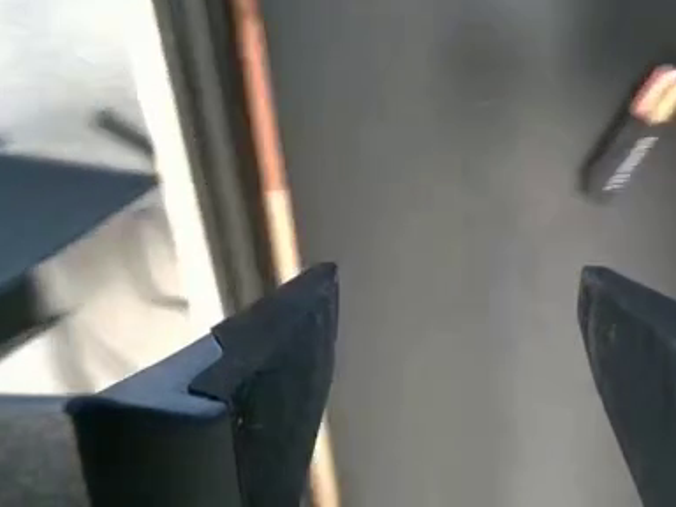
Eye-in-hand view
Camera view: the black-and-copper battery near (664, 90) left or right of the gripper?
Right.

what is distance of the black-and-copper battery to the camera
16.2 cm.

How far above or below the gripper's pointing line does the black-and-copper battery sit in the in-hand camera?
Up: 2.8 cm.

